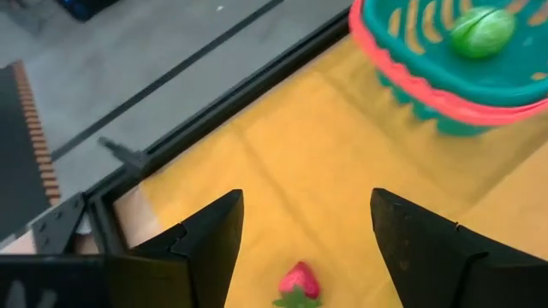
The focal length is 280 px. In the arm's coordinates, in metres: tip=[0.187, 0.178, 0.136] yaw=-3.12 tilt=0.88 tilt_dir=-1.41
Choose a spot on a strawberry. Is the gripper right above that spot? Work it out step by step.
Strawberry: at (299, 281)
Spot straight below the gripper: (318, 263)
Error right in the image ~ -0.015 m
Error up in the image ~ -0.016 m
Image right, in the arm's axes = (cos(yaw), sin(yaw)) = (cos(-3.12), sin(-3.12)) = (-1.000, -0.022)
Image up, in the arm's axes = (-sin(yaw), cos(yaw)) = (0.022, -1.000)
Move = error right * image right + error up * image up = -0.015 * (-1.000, -0.022) + (-0.016) * (0.022, -1.000) = (0.015, 0.016) m
Target = tip + move = (0.187, 0.178) + (0.015, 0.016) = (0.202, 0.194) m
Length of the move = sqrt(0.015**2 + 0.016**2) = 0.022 m
Lined up (within 0.02 m)? 0.022 >= 0.02, so no
